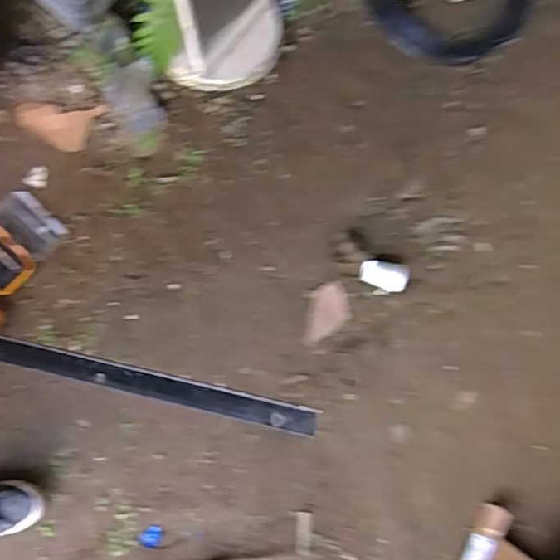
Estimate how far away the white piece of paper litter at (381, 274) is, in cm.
142.0
